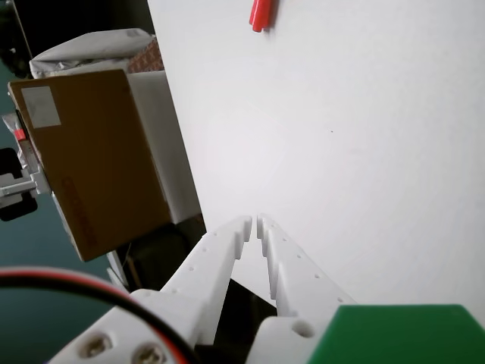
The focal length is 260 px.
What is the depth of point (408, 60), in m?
0.175
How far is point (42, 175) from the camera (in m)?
0.633
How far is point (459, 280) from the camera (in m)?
0.200
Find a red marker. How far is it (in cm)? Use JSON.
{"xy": [260, 20], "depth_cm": 23.9}
